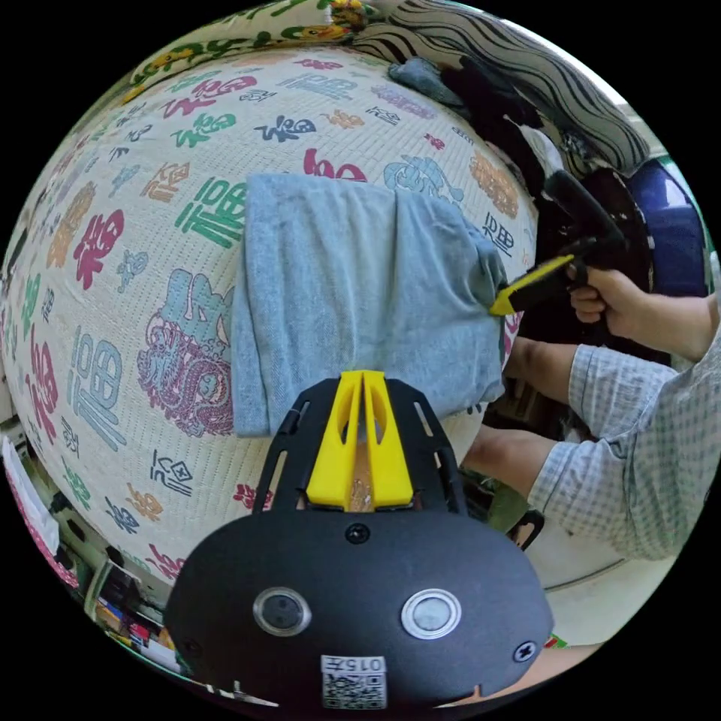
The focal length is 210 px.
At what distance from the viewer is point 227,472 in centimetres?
22.9

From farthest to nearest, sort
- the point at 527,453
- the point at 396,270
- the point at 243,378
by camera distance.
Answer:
the point at 527,453
the point at 396,270
the point at 243,378

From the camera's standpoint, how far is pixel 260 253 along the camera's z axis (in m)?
0.15

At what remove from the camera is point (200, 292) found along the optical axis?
202 mm

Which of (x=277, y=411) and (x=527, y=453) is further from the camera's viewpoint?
(x=527, y=453)

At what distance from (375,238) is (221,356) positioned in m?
0.22

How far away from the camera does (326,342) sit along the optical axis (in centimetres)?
17.4

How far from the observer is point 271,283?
153 mm

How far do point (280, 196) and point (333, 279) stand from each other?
0.11 meters

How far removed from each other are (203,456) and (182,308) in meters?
0.19

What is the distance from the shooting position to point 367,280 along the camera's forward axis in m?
0.19

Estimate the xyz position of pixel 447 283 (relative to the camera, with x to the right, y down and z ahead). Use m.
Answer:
(0.093, -0.095, 0.217)

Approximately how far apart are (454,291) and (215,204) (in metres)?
0.34

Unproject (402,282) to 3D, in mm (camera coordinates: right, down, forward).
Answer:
(37, -83, 197)

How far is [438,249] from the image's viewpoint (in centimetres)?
21.0

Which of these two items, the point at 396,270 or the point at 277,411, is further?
the point at 396,270

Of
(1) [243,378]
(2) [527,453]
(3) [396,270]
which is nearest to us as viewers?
(1) [243,378]

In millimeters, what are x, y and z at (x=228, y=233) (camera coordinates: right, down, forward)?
(-172, -169, 202)

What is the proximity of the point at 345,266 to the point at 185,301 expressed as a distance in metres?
0.20

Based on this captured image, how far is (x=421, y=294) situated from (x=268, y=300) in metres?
0.15

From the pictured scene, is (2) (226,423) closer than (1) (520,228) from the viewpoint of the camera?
Yes

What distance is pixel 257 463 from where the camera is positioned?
24.1 cm

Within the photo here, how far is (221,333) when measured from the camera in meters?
0.22
